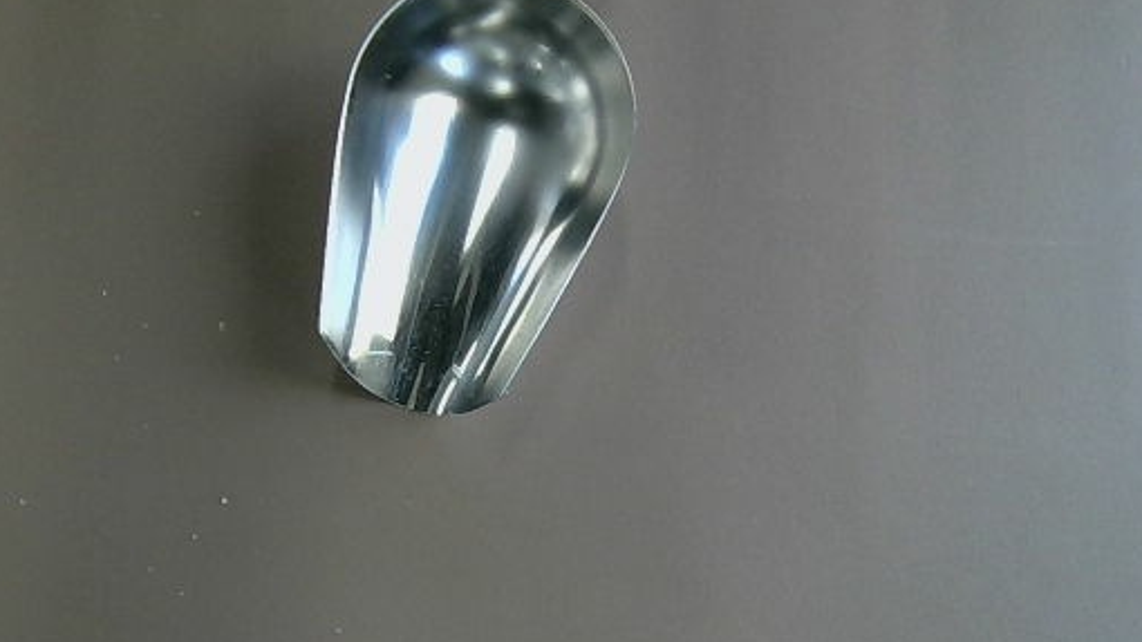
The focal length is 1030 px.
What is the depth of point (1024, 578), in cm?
38.0
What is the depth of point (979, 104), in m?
0.40
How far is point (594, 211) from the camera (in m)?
0.36
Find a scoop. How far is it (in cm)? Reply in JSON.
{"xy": [473, 193], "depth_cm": 36.3}
